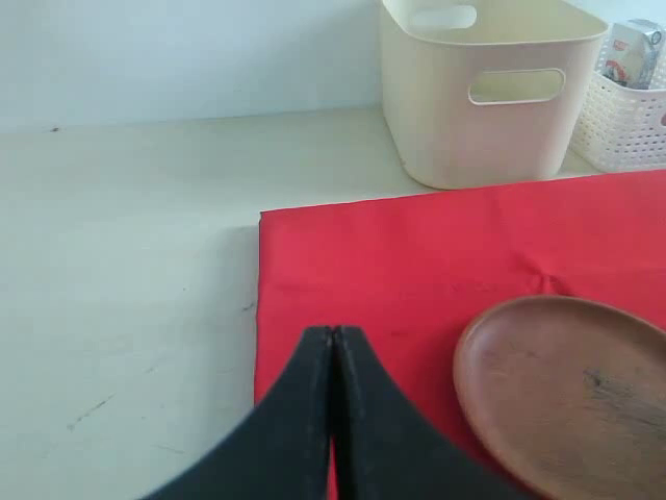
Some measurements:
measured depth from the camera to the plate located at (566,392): 280 mm
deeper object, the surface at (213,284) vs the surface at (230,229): the surface at (230,229)
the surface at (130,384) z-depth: 310 mm
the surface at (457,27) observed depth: 613 mm
